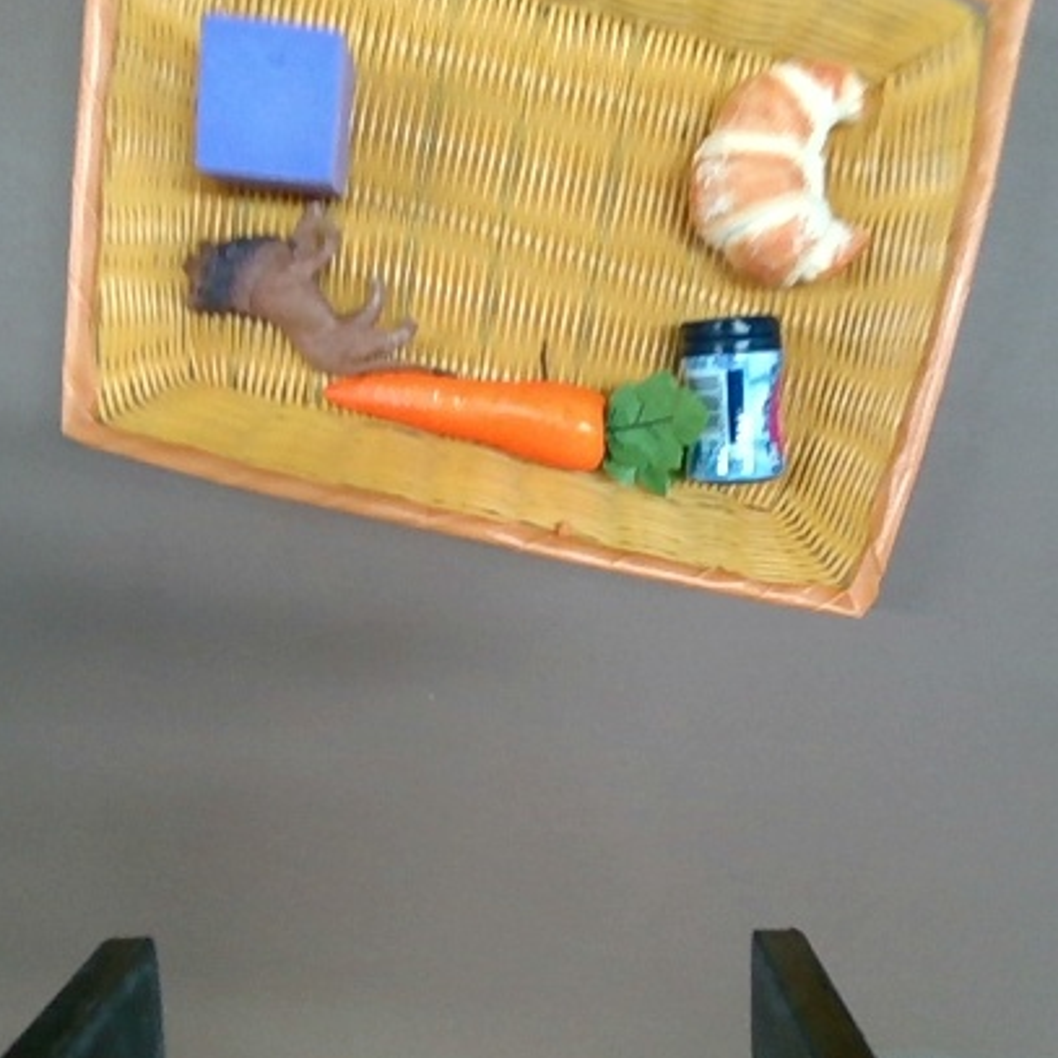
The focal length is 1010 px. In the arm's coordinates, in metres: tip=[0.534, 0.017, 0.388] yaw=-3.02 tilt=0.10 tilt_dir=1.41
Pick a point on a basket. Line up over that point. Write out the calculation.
Basket: at (539, 89)
Spot straight below the gripper: (517, 543)
Gap right in the image ~ 0.014 m
Gap up in the image ~ 0.224 m
Image right, in the arm's axes = (cos(yaw), sin(yaw)) = (cos(-3.02), sin(-3.02)) = (-0.993, -0.121)
Image up, in the arm's axes = (-sin(yaw), cos(yaw)) = (0.121, -0.993)
Move = gap right * image right + gap up * image up = 0.014 * (-0.993, -0.121) + 0.224 * (0.121, -0.993) = (0.013, -0.224) m
New position = tip + move = (0.534, 0.017) + (0.013, -0.224) = (0.547, -0.207) m
Distance to move = sqrt(0.013**2 + (-0.224)**2) = 0.224 m
Already lined up (within 0.02 m)? 0.224 >= 0.02, so no
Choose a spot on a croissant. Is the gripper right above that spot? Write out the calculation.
Croissant: at (765, 214)
Spot straight below the gripper: (517, 543)
Gap right in the image ~ 0.117 m
Gap up in the image ~ 0.160 m
Image right, in the arm's axes = (cos(yaw), sin(yaw)) = (cos(-3.02), sin(-3.02)) = (-0.993, -0.121)
Image up, in the arm's axes = (-sin(yaw), cos(yaw)) = (0.121, -0.993)
Move = gap right * image right + gap up * image up = 0.117 * (-0.993, -0.121) + 0.160 * (0.121, -0.993) = (-0.097, -0.173) m
New position = tip + move = (0.534, 0.017) + (-0.097, -0.173) = (0.437, -0.156) m
Distance to move = sqrt((-0.097)**2 + (-0.173)**2) = 0.198 m
Lined up (within 0.02 m)? 0.198 >= 0.02, so no
